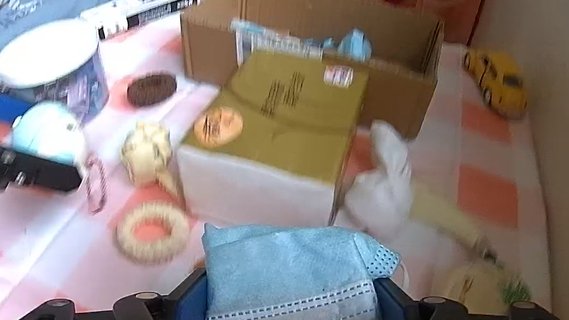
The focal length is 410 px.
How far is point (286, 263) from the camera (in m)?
0.13
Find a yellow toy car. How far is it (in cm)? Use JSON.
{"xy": [496, 75], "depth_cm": 39.0}
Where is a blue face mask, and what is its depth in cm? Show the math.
Pixel: (292, 297)
Opposite edges: (207, 298), (377, 305)
Span in the image = √((377 − 207)² + (305 − 298)²) = 170 px
True span ≈ 5.2 cm
Distance = focal length × true span ÷ span in the image = 410 × 5.2 ÷ 170 = 12.5 cm
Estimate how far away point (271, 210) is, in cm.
24.2
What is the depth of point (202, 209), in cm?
26.0
